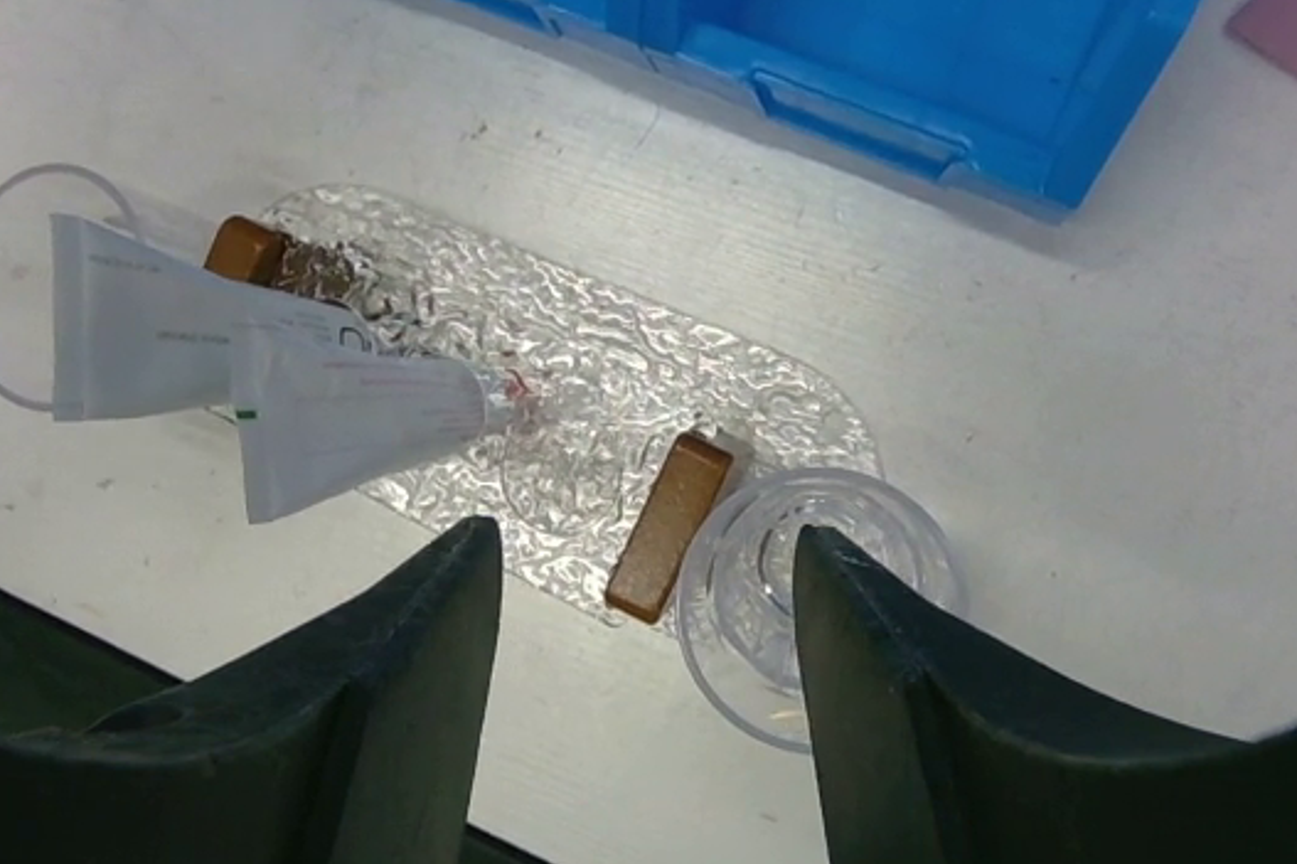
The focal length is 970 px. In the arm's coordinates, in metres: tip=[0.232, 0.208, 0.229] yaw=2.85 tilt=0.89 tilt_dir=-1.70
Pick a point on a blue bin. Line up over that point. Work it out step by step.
Blue bin: pixel (958, 8)
Where the gripper would land: (742, 491)
Error right in the picture ≈ 0.071 m
Error up in the picture ≈ 0.174 m
Picture right, in the arm's axes = (cos(yaw), sin(yaw)) = (cos(2.85), sin(2.85)) = (-0.958, 0.287)
Picture up, in the arm's axes = (-sin(yaw), cos(yaw)) = (-0.287, -0.958)
Move = error right * picture right + error up * picture up = 0.071 * (-0.958, 0.287) + 0.174 * (-0.287, -0.958) = (-0.118, -0.146) m
New position = tip + move = (0.232, 0.208) + (-0.118, -0.146) = (0.114, 0.062) m
Length of the move = sqrt((-0.118)^2 + (-0.146)^2) = 0.188 m
Already lined up (within 0.02 m)? 0.188 >= 0.02, so no
